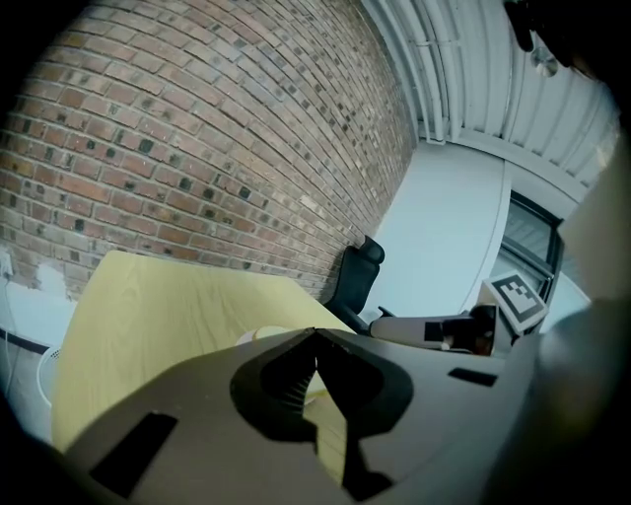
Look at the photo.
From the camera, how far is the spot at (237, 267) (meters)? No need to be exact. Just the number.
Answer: 0.65
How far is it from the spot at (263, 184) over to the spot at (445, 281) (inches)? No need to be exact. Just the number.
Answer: 62
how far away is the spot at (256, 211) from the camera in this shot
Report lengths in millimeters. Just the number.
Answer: 603
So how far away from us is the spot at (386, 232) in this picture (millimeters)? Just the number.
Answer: 1490
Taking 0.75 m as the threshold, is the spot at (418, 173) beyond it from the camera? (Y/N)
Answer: Y.
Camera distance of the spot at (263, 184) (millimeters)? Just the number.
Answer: 569
